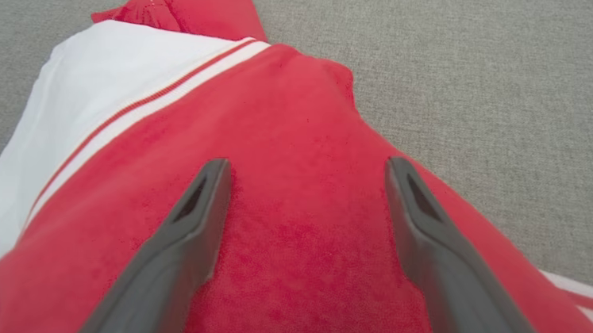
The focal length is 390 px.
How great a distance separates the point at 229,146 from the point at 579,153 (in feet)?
0.500

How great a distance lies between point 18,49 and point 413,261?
0.839 feet

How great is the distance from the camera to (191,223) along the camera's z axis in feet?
0.277

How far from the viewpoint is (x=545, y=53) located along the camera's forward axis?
0.199 metres

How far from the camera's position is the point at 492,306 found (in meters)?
0.065

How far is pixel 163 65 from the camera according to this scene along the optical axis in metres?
0.161

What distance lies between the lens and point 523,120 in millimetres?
175

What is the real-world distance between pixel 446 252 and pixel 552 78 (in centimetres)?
16.4

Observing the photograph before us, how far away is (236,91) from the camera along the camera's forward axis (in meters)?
0.137

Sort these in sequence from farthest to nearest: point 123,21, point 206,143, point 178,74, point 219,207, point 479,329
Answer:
point 123,21, point 178,74, point 206,143, point 219,207, point 479,329

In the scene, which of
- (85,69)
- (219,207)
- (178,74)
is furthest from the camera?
(85,69)

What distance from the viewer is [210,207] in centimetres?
9.0

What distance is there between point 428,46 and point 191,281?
179 millimetres

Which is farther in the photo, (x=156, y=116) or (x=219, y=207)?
(x=156, y=116)

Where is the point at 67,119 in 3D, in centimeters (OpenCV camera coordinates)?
(-9.2, -1.9, 15.8)

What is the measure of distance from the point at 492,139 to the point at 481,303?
12.5 cm

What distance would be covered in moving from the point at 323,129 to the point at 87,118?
0.298 ft

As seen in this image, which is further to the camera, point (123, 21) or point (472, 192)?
point (123, 21)

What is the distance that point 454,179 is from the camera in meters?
0.163

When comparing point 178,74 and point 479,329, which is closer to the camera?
point 479,329

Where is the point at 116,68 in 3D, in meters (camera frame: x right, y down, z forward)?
(-0.078, -0.042, 0.168)

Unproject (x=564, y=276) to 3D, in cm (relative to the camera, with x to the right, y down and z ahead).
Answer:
(9.8, 4.1, 14.1)

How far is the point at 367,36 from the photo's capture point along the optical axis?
214 millimetres
